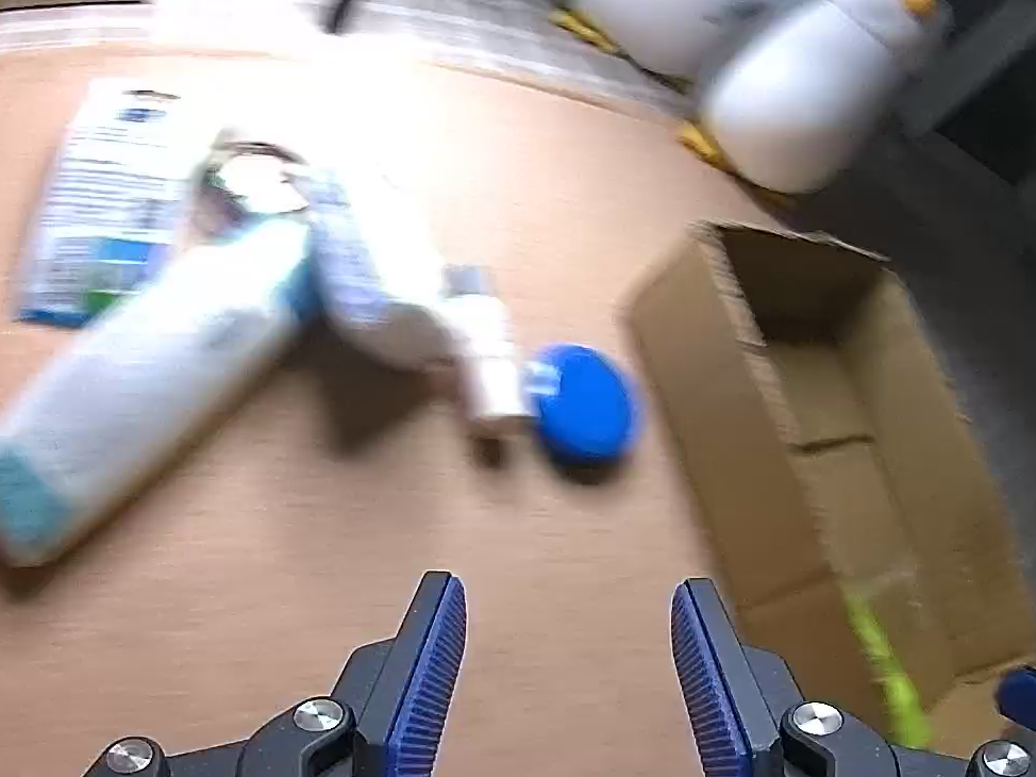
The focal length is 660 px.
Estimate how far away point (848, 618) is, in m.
0.216
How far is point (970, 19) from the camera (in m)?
0.624
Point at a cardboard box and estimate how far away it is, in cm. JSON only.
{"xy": [839, 478], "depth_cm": 33.5}
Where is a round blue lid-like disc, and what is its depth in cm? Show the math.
Location: (585, 410)
Opposite edges: (571, 345), (594, 463)
Apparent span = √((594 − 571)² + (463 − 345)²) = 120 px
Actual span ≈ 5.0 cm
Distance from the camera = focal length × actual span / apparent span = 660 × 5.0 / 120 = 27.5 cm
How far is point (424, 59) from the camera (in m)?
0.339
